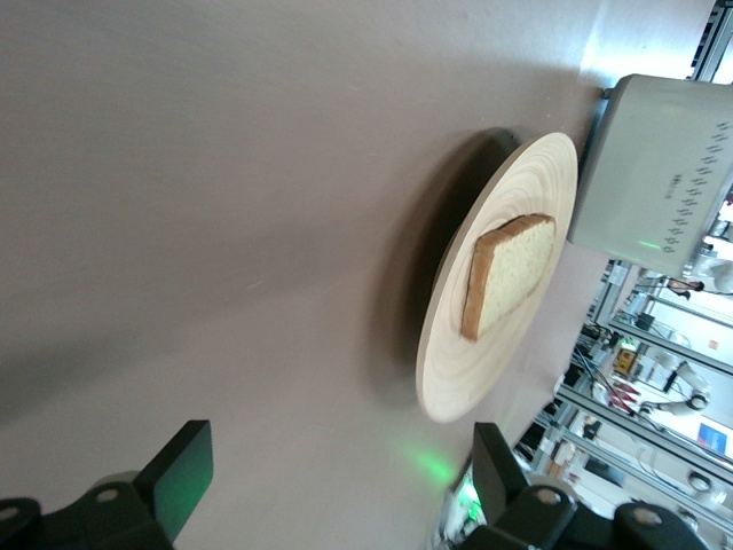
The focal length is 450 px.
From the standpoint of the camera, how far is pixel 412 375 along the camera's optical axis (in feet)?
1.453

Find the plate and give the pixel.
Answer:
(454,368)

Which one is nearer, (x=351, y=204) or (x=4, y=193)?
(x=4, y=193)

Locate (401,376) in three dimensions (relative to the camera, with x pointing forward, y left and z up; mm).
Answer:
(421, -30, -91)

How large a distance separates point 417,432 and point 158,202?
419 millimetres

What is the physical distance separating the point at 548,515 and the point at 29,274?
0.568ft

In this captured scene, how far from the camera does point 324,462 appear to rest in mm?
364

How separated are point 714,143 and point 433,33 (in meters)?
0.452

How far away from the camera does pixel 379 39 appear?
239mm

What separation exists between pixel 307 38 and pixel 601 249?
574mm

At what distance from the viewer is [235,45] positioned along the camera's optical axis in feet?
0.583

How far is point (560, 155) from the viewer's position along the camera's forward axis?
419mm

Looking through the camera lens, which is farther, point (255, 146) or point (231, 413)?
point (231, 413)

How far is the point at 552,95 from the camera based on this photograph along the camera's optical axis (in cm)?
46.1

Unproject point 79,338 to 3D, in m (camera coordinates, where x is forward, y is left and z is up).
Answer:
(0.171, 0.113, -0.023)

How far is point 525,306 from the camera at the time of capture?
1.752 feet

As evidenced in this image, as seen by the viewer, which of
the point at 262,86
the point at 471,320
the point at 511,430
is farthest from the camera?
the point at 511,430

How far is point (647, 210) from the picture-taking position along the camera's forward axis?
587 millimetres
